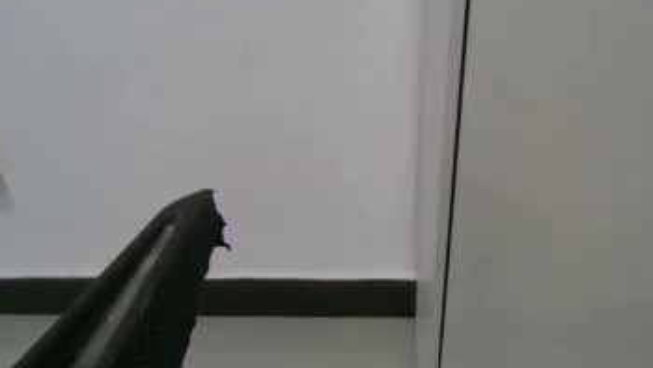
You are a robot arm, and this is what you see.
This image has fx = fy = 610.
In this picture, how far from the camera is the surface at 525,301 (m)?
0.568
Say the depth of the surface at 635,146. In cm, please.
46.9
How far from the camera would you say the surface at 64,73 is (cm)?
79.9
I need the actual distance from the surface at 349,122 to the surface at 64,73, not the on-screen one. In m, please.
0.354
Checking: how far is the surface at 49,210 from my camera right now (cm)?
90.6
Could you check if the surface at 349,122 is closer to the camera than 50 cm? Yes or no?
No.
